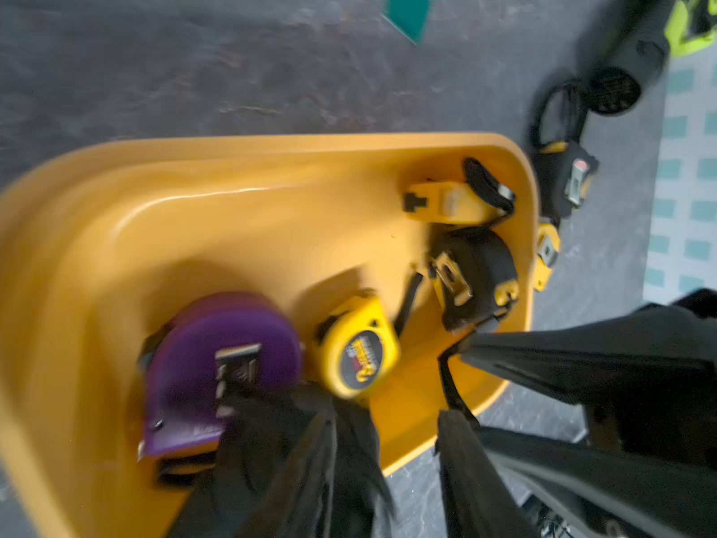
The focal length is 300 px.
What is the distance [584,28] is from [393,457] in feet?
1.273

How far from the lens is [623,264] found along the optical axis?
0.416m

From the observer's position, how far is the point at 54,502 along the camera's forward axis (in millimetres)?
108

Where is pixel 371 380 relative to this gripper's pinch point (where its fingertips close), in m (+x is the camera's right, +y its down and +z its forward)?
(0.003, 0.024, 0.113)

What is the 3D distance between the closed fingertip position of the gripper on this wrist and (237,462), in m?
0.070

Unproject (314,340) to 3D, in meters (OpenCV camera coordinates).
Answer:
(-0.028, 0.043, 0.199)

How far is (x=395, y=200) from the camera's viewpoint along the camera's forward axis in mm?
209

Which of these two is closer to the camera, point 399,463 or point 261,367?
point 261,367

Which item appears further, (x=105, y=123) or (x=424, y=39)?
(x=424, y=39)

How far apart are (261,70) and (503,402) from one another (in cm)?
35.6

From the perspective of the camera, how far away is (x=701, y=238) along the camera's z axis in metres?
0.452

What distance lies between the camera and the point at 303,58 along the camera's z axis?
0.166 meters

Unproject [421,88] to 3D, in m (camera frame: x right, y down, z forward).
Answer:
(0.044, -0.117, 0.203)

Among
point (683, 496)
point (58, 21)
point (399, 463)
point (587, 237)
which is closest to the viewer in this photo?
point (683, 496)

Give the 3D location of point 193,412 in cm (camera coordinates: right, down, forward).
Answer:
(-7.8, 6.4, 15.0)

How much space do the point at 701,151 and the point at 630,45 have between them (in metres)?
0.317

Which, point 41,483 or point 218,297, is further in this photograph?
point 218,297

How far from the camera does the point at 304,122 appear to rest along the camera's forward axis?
173 mm

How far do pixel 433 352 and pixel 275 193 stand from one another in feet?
0.553

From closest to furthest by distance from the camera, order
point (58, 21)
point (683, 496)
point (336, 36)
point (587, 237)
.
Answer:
point (683, 496) < point (58, 21) < point (336, 36) < point (587, 237)

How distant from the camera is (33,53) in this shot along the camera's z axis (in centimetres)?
12.4

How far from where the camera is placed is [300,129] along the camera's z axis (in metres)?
0.173

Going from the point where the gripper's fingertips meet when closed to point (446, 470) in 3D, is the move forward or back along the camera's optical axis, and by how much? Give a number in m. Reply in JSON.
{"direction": "back", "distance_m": 0.025}

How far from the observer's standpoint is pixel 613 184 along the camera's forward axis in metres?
0.354

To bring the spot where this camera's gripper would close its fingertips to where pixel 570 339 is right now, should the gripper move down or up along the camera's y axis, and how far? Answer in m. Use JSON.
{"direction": "up", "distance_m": 0.022}

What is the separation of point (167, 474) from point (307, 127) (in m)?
0.190
